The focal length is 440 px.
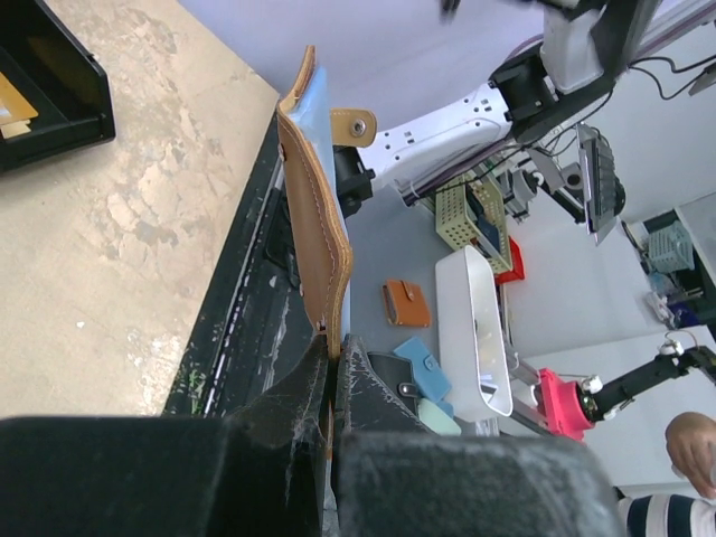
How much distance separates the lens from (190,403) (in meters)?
0.430

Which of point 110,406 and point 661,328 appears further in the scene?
point 661,328

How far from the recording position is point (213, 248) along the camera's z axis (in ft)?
1.722

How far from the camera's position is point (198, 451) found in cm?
3.1

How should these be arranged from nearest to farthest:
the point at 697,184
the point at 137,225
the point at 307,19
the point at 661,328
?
the point at 137,225
the point at 307,19
the point at 661,328
the point at 697,184

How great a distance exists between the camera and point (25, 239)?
37.6cm

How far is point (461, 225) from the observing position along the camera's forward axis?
0.945 m

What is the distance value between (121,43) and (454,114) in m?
0.431

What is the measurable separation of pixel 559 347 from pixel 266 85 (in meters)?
2.539

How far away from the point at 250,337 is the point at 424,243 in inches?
19.96

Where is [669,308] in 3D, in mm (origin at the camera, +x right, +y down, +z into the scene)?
(1786, 210, 2512)

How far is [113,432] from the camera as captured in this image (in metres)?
0.032

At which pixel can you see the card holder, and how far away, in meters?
(317, 241), 0.132 meters

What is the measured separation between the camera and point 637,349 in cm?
230.5

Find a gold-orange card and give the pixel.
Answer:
(13, 103)

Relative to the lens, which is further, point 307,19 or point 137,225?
point 307,19

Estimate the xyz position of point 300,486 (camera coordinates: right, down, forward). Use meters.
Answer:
(-0.008, 0.026, 0.053)

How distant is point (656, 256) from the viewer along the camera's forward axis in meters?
2.673

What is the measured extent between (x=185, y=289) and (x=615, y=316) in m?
2.693
